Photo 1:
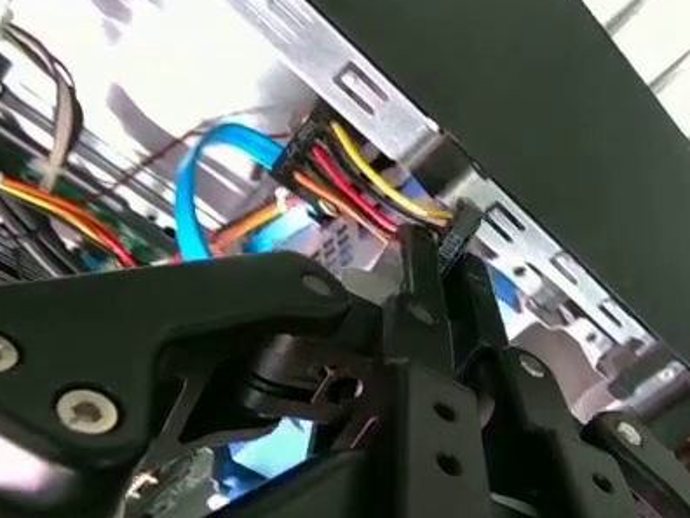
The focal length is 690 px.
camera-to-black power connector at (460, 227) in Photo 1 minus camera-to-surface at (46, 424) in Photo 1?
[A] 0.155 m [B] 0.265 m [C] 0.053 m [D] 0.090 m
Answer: D
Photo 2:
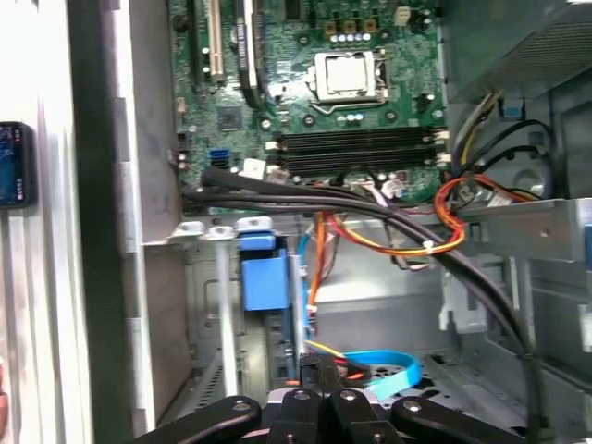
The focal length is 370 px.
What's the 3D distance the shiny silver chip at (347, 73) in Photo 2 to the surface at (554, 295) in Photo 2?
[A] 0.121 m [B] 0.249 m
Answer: B
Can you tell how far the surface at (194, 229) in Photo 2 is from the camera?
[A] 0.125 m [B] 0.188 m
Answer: B
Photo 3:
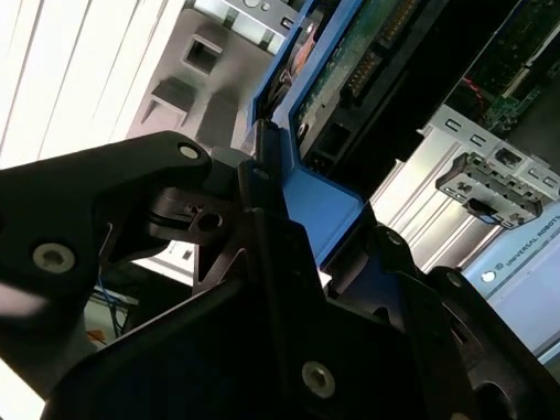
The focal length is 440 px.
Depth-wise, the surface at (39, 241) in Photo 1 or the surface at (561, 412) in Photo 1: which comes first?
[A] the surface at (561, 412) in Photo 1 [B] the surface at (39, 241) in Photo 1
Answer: A
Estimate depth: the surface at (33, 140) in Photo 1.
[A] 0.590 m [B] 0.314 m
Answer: B
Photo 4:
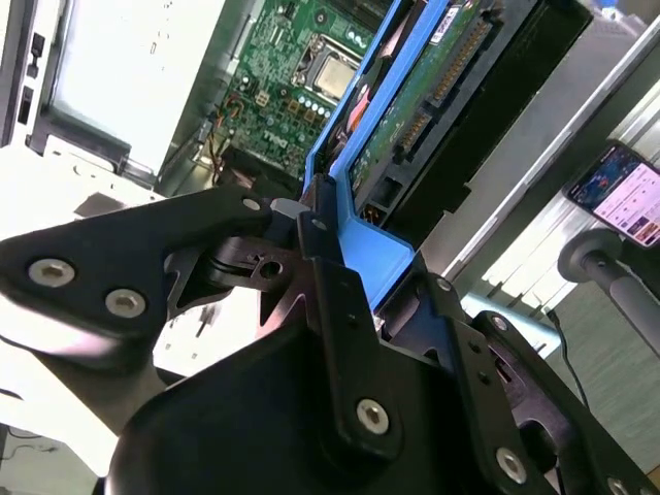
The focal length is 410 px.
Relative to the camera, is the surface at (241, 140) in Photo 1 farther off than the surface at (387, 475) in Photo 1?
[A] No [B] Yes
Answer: B
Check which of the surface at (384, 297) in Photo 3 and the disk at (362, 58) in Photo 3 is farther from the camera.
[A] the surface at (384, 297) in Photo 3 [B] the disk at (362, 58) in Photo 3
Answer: B
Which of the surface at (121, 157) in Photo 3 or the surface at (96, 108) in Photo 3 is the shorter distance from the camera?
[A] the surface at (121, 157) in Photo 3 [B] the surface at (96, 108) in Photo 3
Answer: A
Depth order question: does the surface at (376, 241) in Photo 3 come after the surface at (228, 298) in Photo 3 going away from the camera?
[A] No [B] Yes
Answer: B
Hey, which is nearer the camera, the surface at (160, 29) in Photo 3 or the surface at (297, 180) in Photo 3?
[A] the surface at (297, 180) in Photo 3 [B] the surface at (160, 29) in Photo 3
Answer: A
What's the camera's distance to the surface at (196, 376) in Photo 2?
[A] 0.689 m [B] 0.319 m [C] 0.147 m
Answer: B
